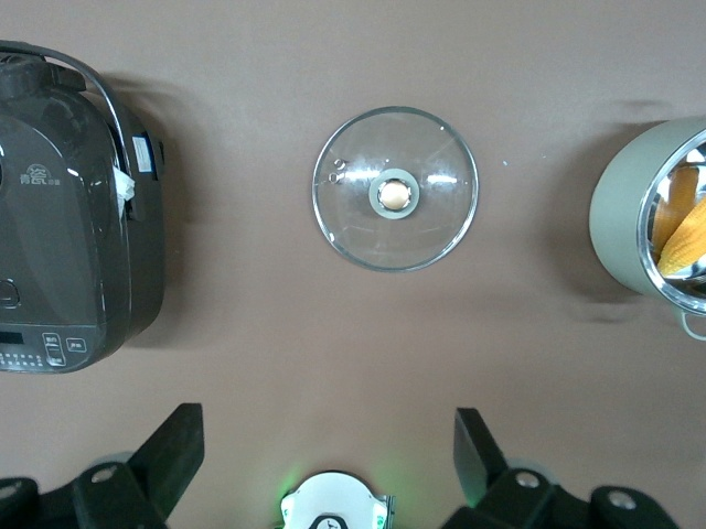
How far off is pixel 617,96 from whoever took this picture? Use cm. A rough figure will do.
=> 59 cm
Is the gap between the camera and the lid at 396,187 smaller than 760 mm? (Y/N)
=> Y
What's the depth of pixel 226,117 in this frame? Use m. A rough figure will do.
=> 0.61 m
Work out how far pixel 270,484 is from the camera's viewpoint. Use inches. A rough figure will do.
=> 30 in
